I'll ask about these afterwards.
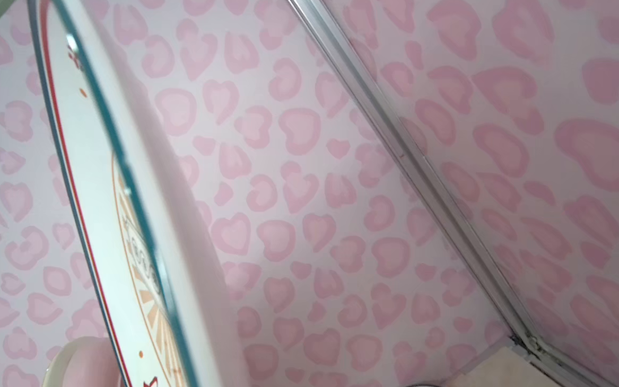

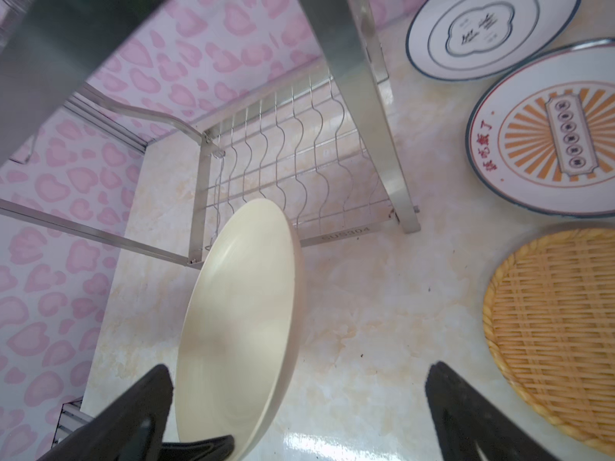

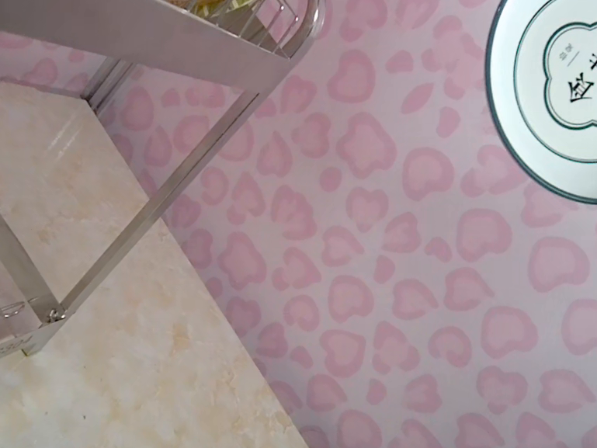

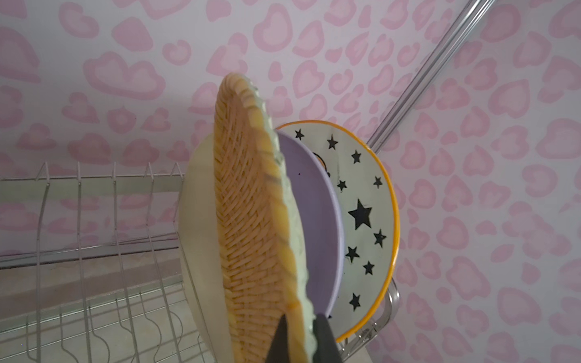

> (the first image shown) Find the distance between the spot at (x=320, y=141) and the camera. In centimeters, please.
61.8 cm
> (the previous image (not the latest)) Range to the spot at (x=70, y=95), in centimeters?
85.6 cm
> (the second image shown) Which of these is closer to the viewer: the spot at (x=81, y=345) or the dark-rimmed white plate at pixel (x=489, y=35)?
the dark-rimmed white plate at pixel (x=489, y=35)
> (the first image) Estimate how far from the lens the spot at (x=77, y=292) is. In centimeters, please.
57.7 cm
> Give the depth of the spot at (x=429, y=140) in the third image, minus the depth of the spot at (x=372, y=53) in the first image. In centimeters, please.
19.7 cm
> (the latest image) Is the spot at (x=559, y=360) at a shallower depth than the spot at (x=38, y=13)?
no
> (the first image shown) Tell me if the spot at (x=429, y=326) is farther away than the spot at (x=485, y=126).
yes
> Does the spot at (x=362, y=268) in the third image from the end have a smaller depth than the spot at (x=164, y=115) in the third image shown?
yes
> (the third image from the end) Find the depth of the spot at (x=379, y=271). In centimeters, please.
36.4 cm
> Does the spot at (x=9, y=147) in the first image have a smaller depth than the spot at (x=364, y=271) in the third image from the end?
no
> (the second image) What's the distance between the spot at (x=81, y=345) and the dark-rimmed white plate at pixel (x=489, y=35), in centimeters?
108.3 cm
